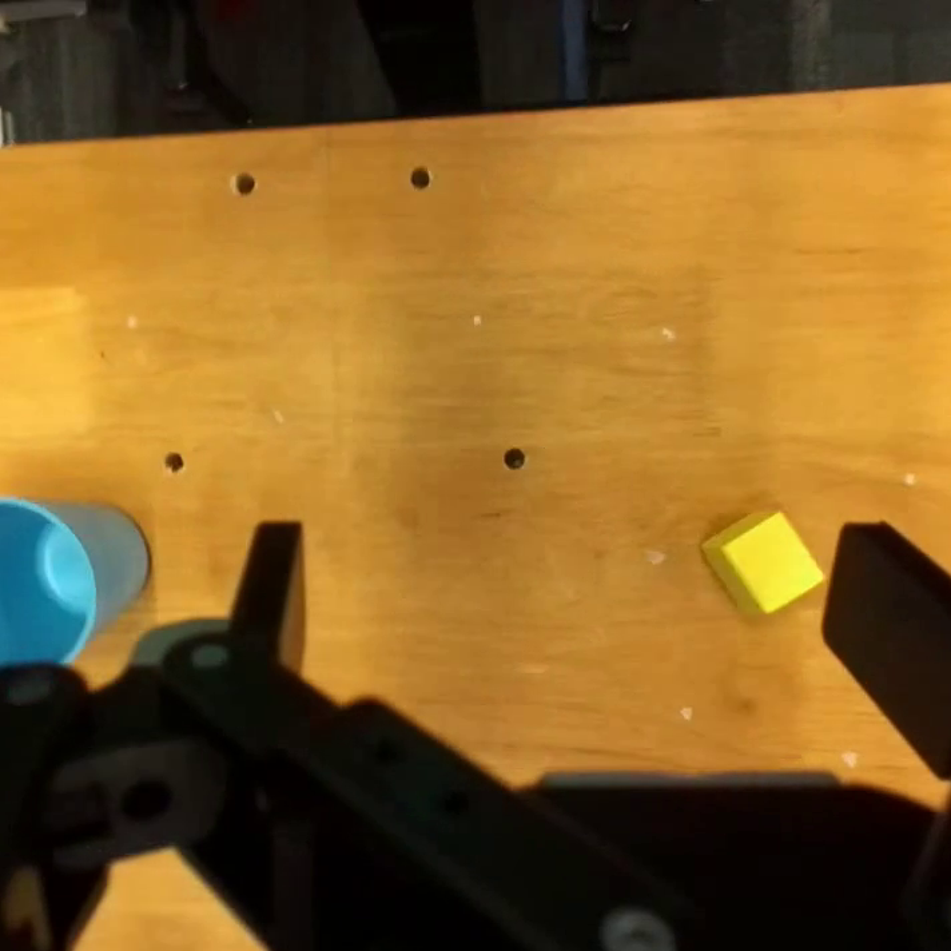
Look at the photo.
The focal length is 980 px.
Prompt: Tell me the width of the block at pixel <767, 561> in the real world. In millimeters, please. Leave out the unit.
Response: 39

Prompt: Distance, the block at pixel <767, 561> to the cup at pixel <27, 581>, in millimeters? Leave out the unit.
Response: 352

